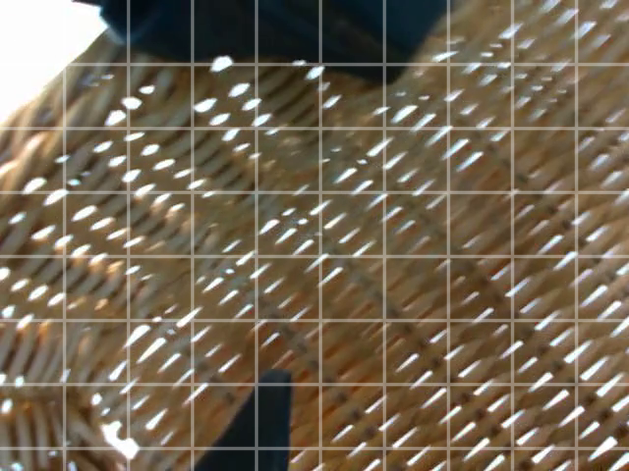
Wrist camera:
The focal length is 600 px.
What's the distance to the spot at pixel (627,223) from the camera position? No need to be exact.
7 inches
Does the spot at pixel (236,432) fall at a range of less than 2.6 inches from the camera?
No
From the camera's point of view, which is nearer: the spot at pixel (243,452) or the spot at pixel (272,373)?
The spot at pixel (243,452)
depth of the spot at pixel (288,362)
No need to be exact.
7 inches
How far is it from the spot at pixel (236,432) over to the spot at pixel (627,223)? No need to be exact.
5 inches
